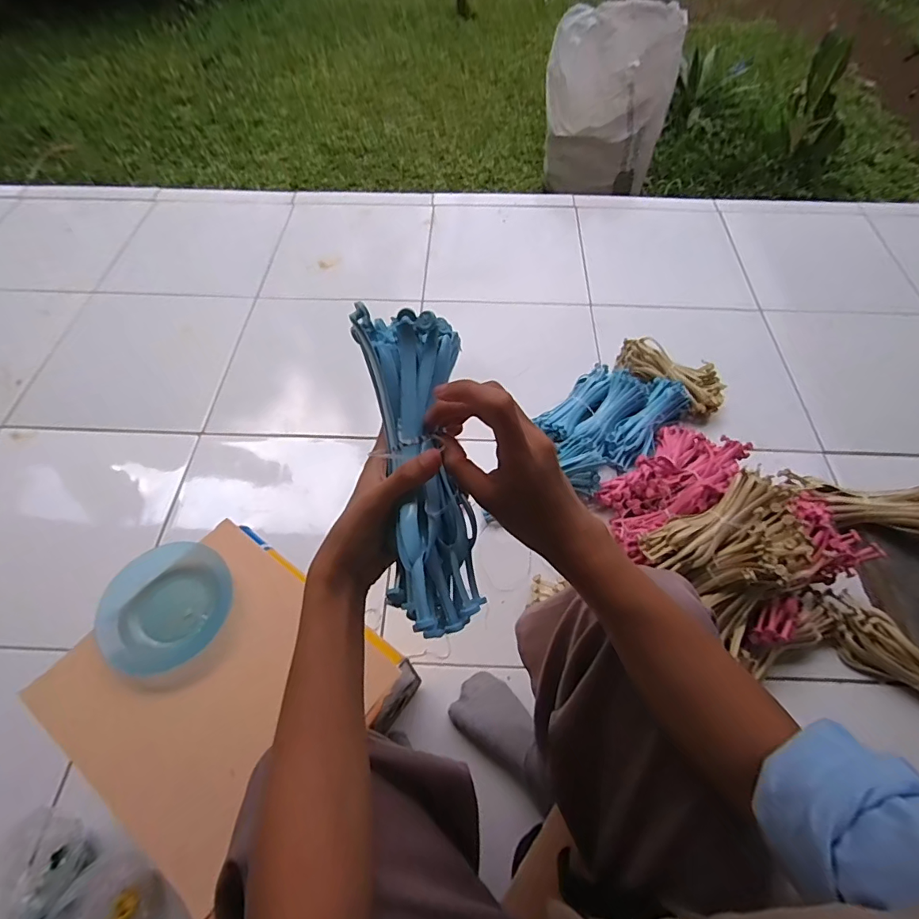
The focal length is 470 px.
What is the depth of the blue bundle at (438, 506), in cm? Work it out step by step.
Edge pixels: (402, 308), (445, 633)
Physical span ≈ 20.9 cm
Span in the image = sqrt((445 - 402)^2 + (633 - 308)^2) = 328 px
Distance = focal length * physical span / span in the image = 470 * 20.9 / 328 = 29.9 cm
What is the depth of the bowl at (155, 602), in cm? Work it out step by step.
Edge pixels: (95, 612), (230, 612)
Physical span ≈ 14.2 cm
Span in the image = 230 - 95 = 135 px
Distance = focal length * physical span / span in the image = 470 * 14.2 / 135 = 49.4 cm
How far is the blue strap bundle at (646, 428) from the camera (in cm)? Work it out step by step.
Edge pixels: (683, 386), (607, 465)
Physical span ≈ 20.5 cm
Span in the image = sqrt((683 - 607)^2 + (465 - 386)^2) = 110 px
Distance = focal length * physical span / span in the image = 470 * 20.5 / 110 = 87.6 cm
